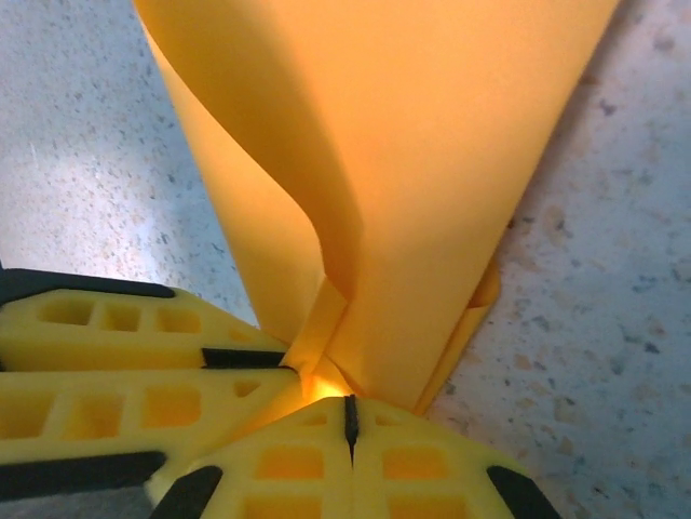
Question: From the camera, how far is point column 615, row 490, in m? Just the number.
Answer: 0.064

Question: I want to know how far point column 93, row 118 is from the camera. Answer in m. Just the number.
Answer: 0.184

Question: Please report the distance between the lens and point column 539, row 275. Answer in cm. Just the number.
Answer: 6.5

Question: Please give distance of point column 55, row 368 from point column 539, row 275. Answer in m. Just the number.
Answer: 0.092

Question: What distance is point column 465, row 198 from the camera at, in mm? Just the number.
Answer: 63

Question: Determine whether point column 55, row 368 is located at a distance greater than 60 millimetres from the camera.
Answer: Yes

